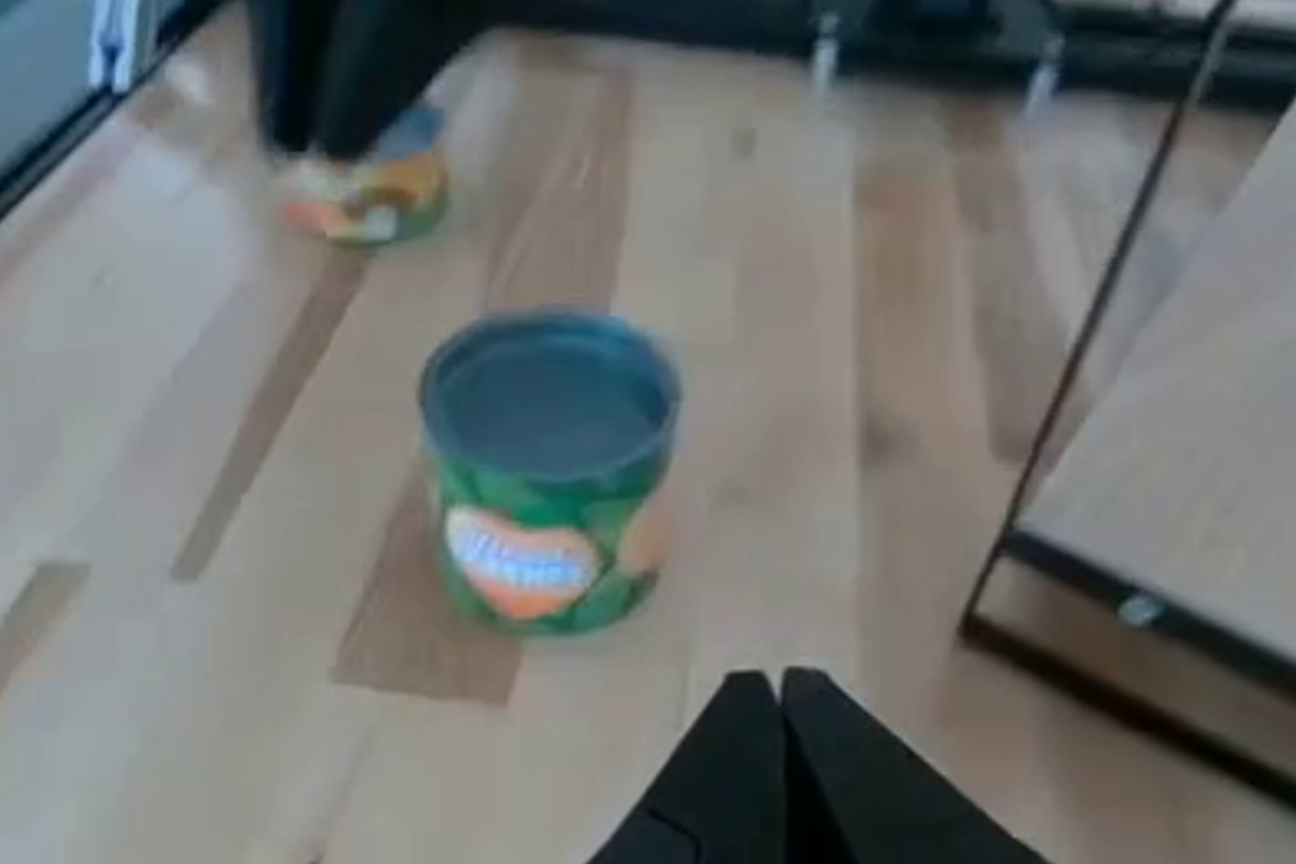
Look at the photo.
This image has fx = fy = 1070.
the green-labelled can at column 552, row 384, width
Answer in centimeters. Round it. 5 centimeters
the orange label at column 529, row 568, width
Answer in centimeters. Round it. 4 centimeters
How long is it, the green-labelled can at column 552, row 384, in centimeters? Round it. 8 centimeters
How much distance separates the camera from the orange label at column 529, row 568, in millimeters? 260 millimeters
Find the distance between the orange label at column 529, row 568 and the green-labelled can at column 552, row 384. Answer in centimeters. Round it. 5 centimeters
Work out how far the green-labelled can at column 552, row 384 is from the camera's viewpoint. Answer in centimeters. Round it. 26 centimeters
